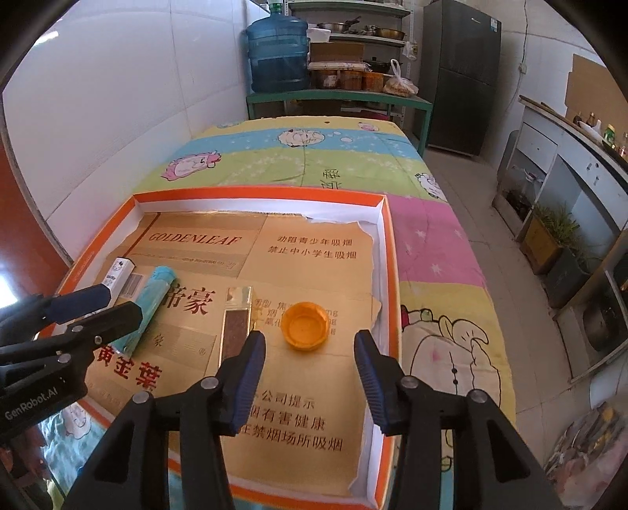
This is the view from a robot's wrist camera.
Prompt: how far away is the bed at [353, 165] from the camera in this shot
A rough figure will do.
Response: 31 centimeters, roughly.

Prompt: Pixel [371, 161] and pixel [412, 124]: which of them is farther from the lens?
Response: Looks like pixel [412, 124].

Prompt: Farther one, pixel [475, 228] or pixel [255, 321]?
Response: Pixel [475, 228], it's more distant.

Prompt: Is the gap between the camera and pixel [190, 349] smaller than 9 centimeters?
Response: No.

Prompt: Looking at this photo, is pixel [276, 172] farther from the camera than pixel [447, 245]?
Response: Yes.

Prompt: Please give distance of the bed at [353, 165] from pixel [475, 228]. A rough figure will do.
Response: Approximately 107 centimeters.

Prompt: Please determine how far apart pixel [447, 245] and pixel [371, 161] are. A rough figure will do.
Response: Around 19 centimeters, point to point.

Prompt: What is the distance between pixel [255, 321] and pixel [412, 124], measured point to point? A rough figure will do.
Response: It comes to 246 centimeters.

